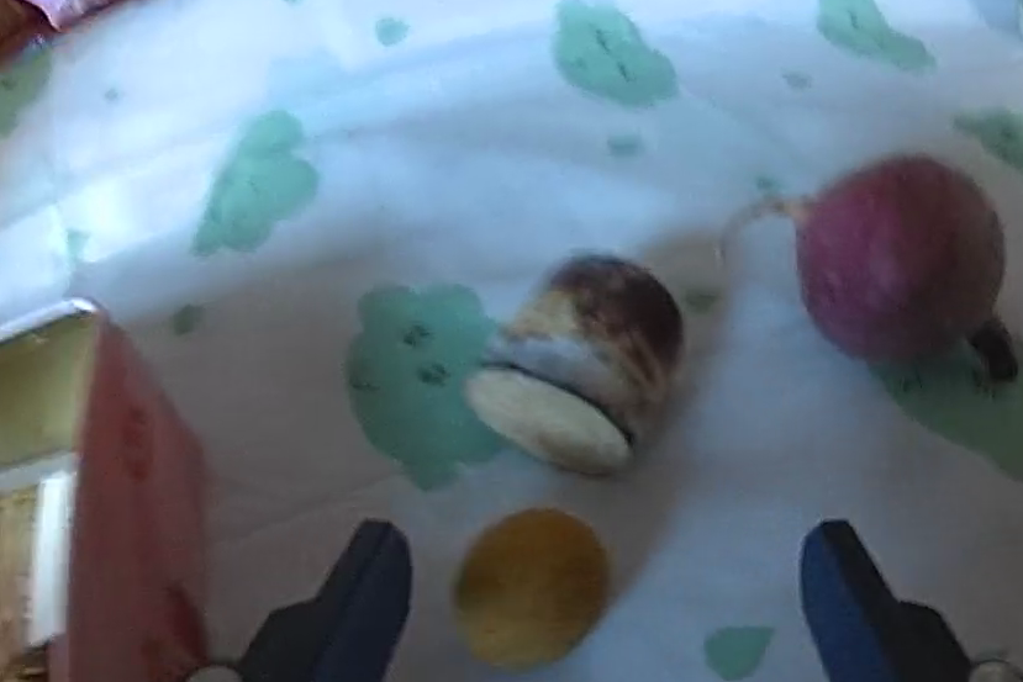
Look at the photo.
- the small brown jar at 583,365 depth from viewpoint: 5 inches
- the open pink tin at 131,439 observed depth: 5 inches
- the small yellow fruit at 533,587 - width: 1 inch
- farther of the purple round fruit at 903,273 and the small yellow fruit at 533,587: the purple round fruit
